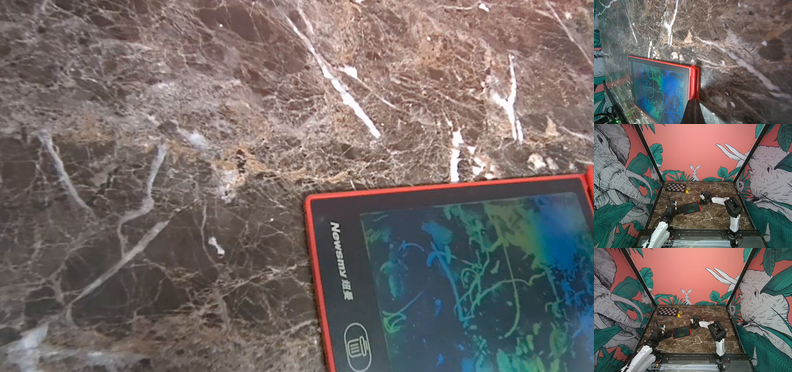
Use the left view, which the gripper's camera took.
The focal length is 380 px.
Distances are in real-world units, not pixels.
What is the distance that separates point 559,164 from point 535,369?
138 mm

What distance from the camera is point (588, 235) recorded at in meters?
0.227

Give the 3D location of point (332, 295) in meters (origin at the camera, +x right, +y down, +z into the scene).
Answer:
(0.017, 0.048, 0.173)

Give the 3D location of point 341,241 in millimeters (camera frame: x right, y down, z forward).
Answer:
(23, 26, 184)

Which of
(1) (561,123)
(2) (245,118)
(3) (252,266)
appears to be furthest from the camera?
(1) (561,123)

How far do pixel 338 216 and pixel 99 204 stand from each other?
0.104 meters

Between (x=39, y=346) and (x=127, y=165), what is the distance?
0.238 feet

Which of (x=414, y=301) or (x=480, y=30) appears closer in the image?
(x=414, y=301)

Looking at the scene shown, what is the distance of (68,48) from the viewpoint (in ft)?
0.620

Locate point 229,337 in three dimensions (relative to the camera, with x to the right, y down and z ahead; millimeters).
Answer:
(-28, 60, 160)

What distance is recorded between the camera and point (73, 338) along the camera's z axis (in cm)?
14.9

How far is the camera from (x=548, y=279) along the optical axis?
207mm

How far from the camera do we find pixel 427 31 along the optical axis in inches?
10.07

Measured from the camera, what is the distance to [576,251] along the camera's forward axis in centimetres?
22.0

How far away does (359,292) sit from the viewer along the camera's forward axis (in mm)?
176

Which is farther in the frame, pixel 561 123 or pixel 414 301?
pixel 561 123

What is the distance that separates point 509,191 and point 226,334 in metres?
0.184

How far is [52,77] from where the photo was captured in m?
0.182

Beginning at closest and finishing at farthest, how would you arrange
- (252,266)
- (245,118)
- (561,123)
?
(252,266)
(245,118)
(561,123)

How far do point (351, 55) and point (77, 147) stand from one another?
0.149 m

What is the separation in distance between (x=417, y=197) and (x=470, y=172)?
4.7 cm

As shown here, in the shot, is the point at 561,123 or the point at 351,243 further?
the point at 561,123

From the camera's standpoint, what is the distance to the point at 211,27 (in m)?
0.212
